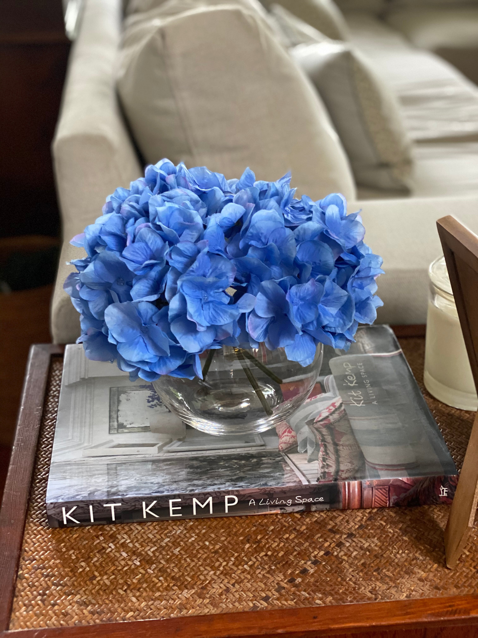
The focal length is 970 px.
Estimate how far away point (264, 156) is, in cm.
106.3
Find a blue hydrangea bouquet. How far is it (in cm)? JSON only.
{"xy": [219, 272], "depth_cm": 64.1}
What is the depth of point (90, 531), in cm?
71.8
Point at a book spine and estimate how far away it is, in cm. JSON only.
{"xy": [253, 501], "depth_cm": 72.5}
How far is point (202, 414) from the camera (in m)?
0.734
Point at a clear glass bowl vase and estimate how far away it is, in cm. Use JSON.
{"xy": [241, 390], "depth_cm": 71.6}
